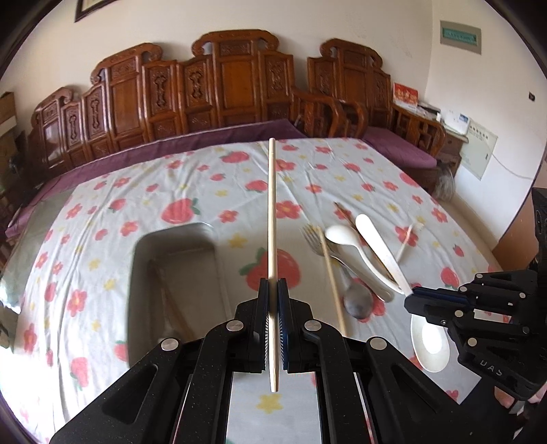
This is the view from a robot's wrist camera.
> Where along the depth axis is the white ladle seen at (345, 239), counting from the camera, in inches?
12 inches
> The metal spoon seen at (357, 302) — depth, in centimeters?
25 centimeters
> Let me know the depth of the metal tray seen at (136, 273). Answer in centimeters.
23 centimeters
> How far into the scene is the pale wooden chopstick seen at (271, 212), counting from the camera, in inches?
6 inches
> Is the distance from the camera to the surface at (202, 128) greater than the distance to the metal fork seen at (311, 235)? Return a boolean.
true
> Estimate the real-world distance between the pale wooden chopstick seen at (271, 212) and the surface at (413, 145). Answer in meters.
1.47 meters
